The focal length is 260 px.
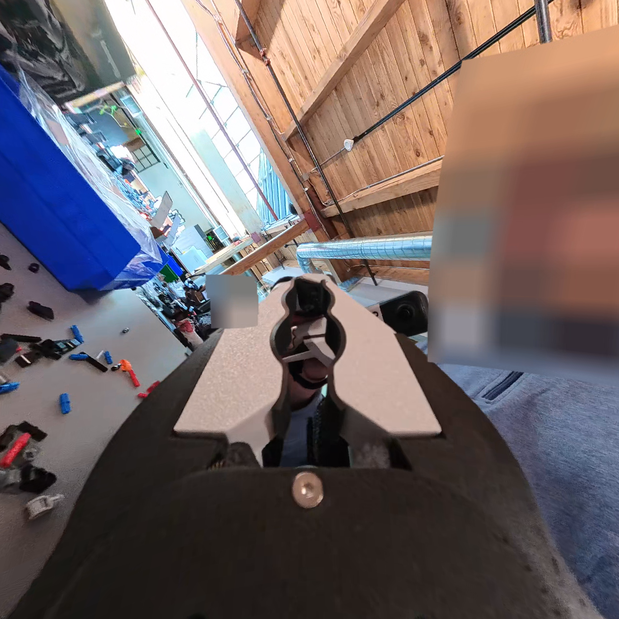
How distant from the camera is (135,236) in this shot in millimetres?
379

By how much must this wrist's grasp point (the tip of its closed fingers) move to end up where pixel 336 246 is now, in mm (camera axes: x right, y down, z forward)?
(355, -830, 3315)

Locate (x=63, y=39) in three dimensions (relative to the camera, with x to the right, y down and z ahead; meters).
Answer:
(-0.341, -0.375, 0.360)

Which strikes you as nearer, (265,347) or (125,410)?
(265,347)

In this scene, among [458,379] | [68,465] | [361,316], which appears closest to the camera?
[361,316]

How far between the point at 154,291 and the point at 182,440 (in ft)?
7.284

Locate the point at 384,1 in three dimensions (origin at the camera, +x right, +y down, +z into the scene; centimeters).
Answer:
(52.0, -213.0, 179.4)

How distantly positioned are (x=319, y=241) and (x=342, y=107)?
1883 millimetres

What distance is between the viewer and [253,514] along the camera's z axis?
0.046m

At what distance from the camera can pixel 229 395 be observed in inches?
2.83

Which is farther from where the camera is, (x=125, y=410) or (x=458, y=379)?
(x=458, y=379)

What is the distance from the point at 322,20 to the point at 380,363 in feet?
12.422

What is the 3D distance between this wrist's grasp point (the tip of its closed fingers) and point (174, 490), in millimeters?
117

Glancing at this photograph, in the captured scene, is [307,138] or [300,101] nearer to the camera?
[300,101]

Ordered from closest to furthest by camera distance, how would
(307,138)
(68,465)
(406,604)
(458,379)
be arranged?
(406,604) → (68,465) → (458,379) → (307,138)

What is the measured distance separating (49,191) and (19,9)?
22.9 centimetres

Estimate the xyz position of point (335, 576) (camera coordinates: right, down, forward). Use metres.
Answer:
(0.004, 0.041, 0.040)

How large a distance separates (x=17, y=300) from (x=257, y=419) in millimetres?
307

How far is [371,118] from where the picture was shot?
110.16 inches

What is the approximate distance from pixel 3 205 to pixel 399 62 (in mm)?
2994

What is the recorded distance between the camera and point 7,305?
22.3 centimetres

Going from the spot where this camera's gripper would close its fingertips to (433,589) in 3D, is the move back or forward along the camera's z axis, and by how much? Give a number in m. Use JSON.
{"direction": "back", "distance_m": 0.113}

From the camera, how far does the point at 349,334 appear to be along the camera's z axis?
0.307 feet

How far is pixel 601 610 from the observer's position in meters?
0.143

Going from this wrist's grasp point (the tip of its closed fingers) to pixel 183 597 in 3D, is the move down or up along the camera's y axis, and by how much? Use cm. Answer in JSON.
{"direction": "down", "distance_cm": 5.7}

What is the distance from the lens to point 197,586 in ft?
0.127

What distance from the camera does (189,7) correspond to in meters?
3.270
